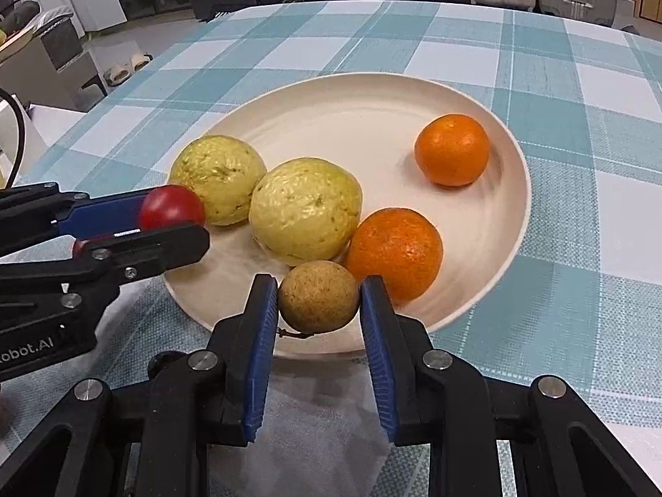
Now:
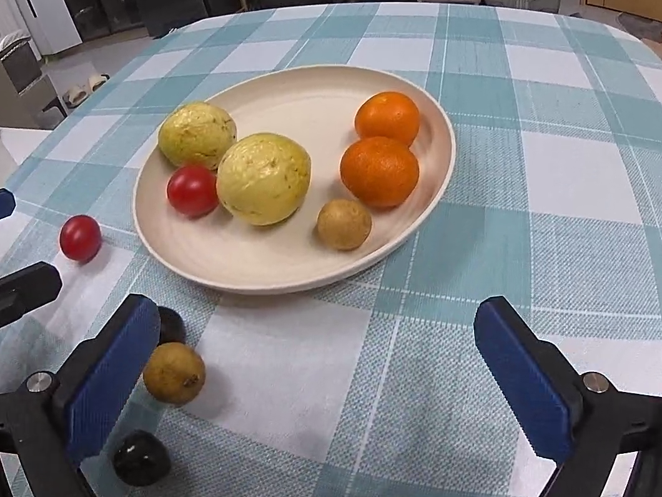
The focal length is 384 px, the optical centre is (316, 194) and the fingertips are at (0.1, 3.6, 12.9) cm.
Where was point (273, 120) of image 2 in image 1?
[321, 133]
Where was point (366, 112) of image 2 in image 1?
[429, 139]
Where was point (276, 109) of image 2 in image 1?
[326, 118]
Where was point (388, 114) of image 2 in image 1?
[455, 143]
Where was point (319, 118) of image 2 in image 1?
[373, 135]
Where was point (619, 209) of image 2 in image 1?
out of view
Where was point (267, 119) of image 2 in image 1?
[314, 130]
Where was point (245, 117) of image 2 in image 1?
[291, 125]
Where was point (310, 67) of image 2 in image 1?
[364, 73]
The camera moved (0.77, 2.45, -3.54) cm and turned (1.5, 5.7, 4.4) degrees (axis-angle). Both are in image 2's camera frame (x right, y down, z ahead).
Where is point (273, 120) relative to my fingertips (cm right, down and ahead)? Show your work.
Match in image 1: (321, 133)
Lens distortion: small
Without the rotation = (321, 133) rotated by (-1.5, -5.7, -4.4) degrees = (278, 144)
Disparity in y = 144 - 120 = 24 px
Pixels from centre = 144 - 194 = -50 px
Depth = (focal length · move down - pixels from centre · move ahead) / disparity = (384 · 2.45 - (-50) · (-3.54)) / 24 = (940.8 - 177) / 24 = 763.8 / 24 = 31.8 cm
Right of the camera = (x - centre x) · depth / focal length = (273 - 316) · 31.8 / 384 = -3.6 cm
Down from the camera = (y - centre y) · depth / focal length = (120 - 194) · 31.8 / 384 = -6.1 cm
Offset = (right, down, depth) - fingertips = (-3.6, -6.1, 31.8) - (0.1, 3.6, 12.9) = (-3.7, -9.7, 18.9) cm
Would the fingertips close on that exact spot? no
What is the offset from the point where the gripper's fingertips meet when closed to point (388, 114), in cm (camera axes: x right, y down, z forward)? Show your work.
Match in image 1: (455, 143)
Lens distortion: small
Without the rotation = (455, 143) rotated by (-1.5, -5.7, -4.4) degrees = (409, 146)
Disparity in y = 146 - 114 = 32 px
Pixels from centre = 146 - 194 = -48 px
Depth = (focal length · move down - pixels from centre · move ahead) / disparity = (384 · 2.45 - (-48) · (-3.54)) / 32 = (940.8 - 169.92) / 32 = 770.88 / 32 = 24.1 cm
Right of the camera ≈ 4.6 cm
Down from the camera ≈ -5.2 cm
Offset = (right, down, depth) - fingertips = (4.6, -5.2, 24.1) - (0.1, 3.6, 12.9) = (4.5, -8.8, 11.2) cm
Would the fingertips close on that exact spot? no
